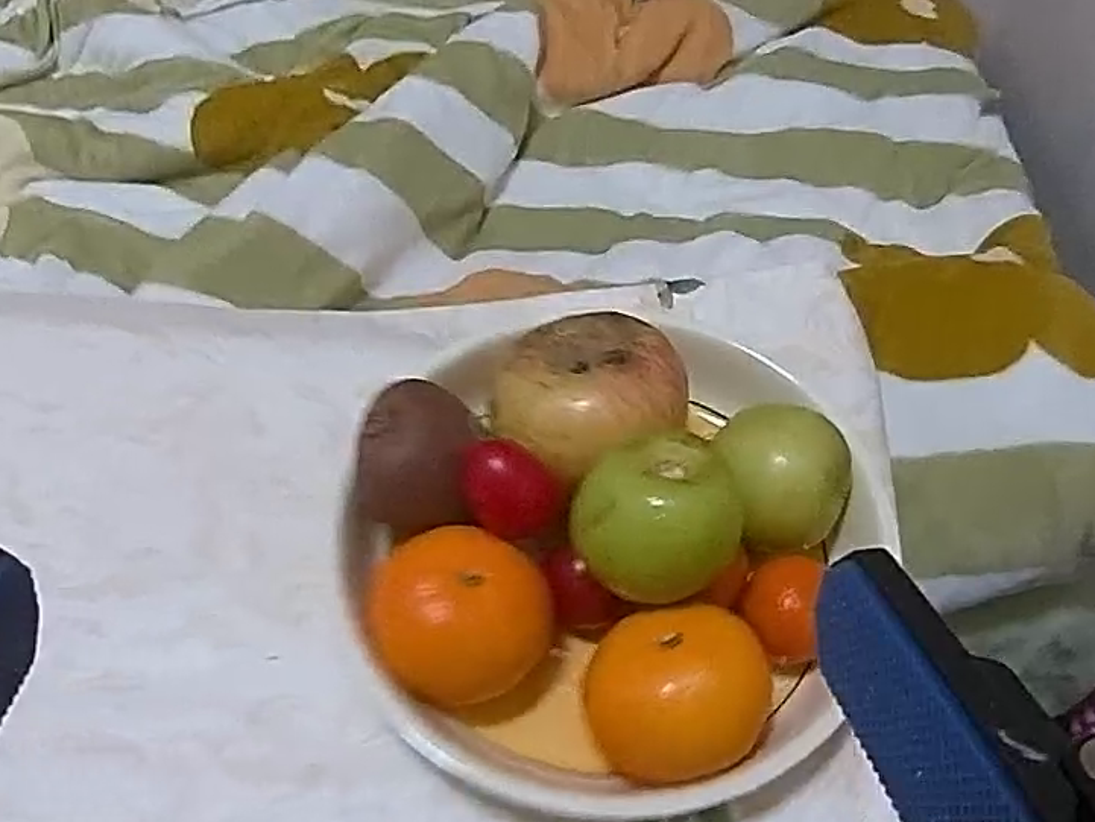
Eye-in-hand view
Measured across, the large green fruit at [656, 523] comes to 2 inches.
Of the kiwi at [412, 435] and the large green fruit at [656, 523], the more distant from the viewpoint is the kiwi.
